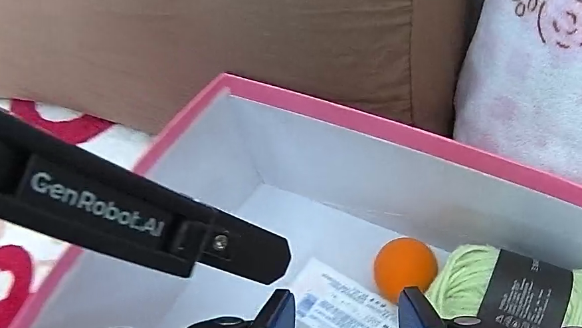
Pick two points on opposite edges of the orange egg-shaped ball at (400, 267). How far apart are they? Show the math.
Physical span: about 4.0 cm
Opposite edges: (373, 280), (434, 253)
Span in pixels = sqrt((434 - 373)^2 + (280 - 253)^2) = 67 px
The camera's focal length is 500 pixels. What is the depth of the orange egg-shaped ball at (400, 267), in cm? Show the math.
Depth = focal length * physical span / span in pixels = 500 * 4.0 / 67 = 29.9 cm
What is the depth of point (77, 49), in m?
0.38
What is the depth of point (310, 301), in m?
0.30
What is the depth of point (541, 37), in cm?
24.1
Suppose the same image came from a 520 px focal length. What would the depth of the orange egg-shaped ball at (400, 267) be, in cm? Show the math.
Depth = focal length * physical span / span in pixels = 520 * 4.0 / 67 = 31.0 cm
